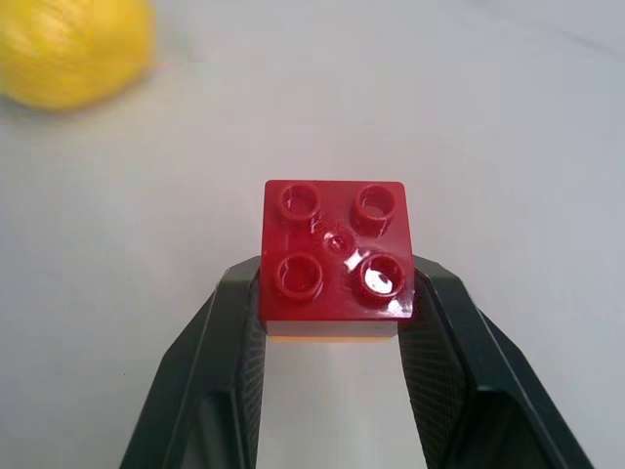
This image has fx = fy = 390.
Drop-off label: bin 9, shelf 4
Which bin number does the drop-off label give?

The label gives bin 9.

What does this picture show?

A dark two-fingered gripper holds a red toy brick above a pale surface, with a blurry yellow object in the top left corner.

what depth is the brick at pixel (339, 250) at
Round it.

Approximately 0.08m

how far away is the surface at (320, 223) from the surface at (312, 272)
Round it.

Approximately 0.01m

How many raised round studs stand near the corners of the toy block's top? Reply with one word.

Four

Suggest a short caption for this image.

A robot gripper grasps a shiny red toy block.

